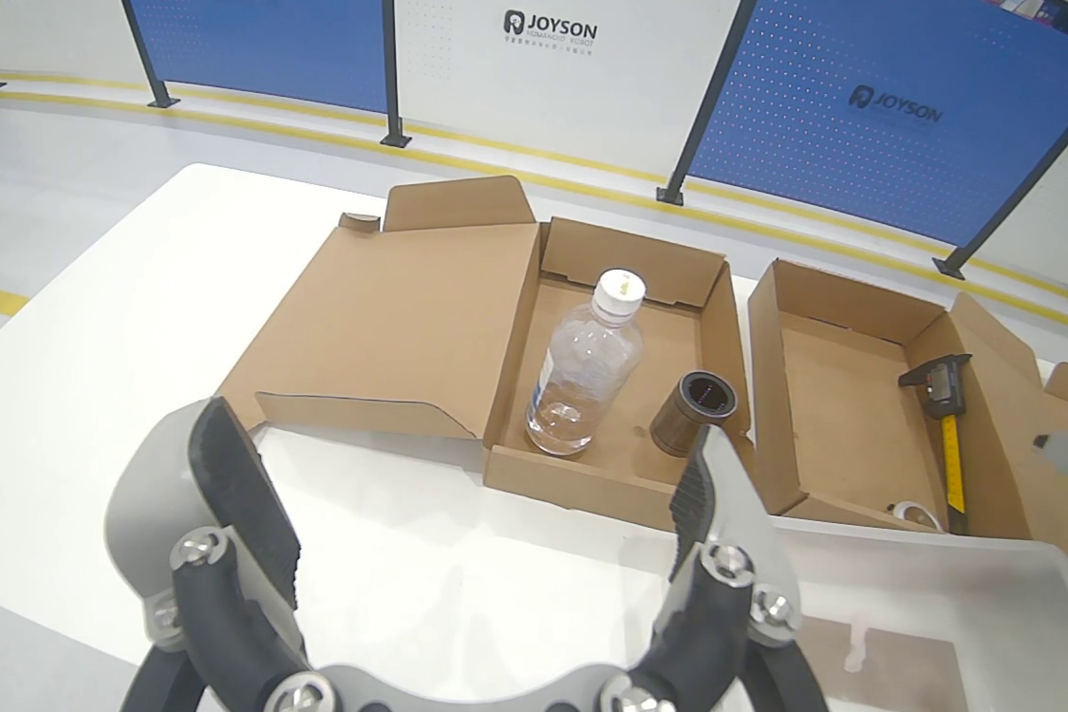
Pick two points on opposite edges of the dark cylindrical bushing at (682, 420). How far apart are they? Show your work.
Real span: about 8.2 cm
Endpoints: (657, 446), (723, 380)
Span in the image = sqrt((723 - 657)^2 + (446 - 380)^2) = 93 px
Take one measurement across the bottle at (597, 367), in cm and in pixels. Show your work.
Real span: about 6.2 cm
Endpoints: (551, 339), (624, 384)
Span in the image = sqrt((624 - 551)^2 + (384 - 339)^2) = 86 px
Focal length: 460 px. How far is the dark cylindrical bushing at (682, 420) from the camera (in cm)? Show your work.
Depth = focal length * real span / span in the image = 460 * 8.2 / 93 = 40.6 cm
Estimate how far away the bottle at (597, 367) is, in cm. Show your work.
Depth = focal length * real span / span in the image = 460 * 6.2 / 86 = 33.2 cm
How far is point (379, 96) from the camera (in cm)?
226.8
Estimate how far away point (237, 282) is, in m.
0.534
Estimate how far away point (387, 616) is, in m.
0.338
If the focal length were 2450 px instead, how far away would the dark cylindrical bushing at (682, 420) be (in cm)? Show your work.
Depth = focal length * real span / span in the image = 2450 * 8.2 / 93 = 216.0 cm
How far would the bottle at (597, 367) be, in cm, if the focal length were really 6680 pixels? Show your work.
Depth = focal length * real span / span in the image = 6680 * 6.2 / 86 = 481.6 cm
